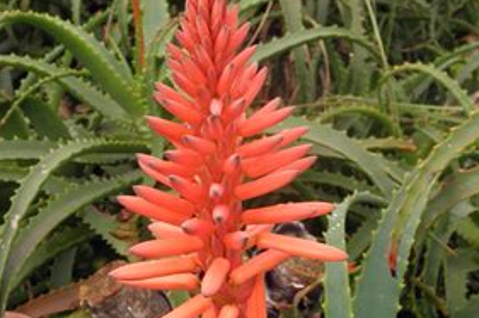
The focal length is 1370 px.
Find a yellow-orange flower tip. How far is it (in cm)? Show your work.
Location: (300, 247)
Edges: (256, 238), (346, 257)
Size in pixels = √((346 - 256)² + (257 - 238)²) = 92 px
Physical size ≈ 3.9 cm
Distance = focal length × physical size / size in pixels = 1370 × 3.9 / 92 = 58.1 cm
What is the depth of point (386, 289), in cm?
85.4
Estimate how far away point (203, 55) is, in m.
0.573
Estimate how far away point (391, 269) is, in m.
0.840
